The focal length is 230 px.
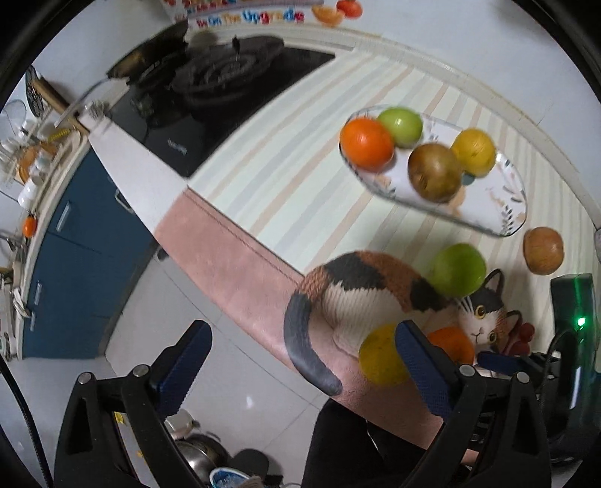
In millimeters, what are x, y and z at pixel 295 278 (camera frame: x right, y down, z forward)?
(-7, 25, 243)

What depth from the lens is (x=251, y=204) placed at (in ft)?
0.90

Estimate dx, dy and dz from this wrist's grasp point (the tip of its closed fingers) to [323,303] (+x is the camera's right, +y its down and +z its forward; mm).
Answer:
(22, 15, 102)

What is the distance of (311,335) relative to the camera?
226 mm

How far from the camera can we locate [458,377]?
0.06 metres

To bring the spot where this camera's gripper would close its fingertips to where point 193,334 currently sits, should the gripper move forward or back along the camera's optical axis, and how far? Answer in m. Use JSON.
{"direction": "back", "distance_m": 0.041}

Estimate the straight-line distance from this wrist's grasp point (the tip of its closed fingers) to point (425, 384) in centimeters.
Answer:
7.8

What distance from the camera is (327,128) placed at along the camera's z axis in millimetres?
291

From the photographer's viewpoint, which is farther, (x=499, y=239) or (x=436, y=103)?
(x=436, y=103)

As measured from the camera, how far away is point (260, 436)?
33.73 inches

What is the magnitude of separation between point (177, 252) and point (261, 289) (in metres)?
0.13

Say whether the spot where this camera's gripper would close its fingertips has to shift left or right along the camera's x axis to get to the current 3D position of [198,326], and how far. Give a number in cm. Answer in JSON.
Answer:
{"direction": "left", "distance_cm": 4.8}

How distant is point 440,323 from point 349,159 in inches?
7.99

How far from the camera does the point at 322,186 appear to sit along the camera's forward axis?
267 millimetres

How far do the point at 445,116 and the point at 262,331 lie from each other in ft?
1.38

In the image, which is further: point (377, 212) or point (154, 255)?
point (154, 255)

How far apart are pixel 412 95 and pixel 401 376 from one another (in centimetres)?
41.5

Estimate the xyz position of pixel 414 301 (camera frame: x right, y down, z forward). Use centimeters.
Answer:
(11.8, 4.9, 21.9)

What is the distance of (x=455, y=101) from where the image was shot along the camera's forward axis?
28.4 cm

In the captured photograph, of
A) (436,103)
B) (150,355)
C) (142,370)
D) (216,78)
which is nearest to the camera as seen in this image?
(142,370)

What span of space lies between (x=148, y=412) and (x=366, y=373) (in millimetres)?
175

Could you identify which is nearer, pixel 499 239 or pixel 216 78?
pixel 499 239

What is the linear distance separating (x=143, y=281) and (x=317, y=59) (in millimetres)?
1381

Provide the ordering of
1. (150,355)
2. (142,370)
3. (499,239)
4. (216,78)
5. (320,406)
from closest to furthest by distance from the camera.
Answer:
(142,370)
(499,239)
(216,78)
(320,406)
(150,355)

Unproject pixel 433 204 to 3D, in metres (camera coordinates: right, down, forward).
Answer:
(0.149, -0.057, 0.227)

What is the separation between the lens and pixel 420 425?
0.18 metres

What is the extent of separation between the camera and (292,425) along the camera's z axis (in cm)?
85.7
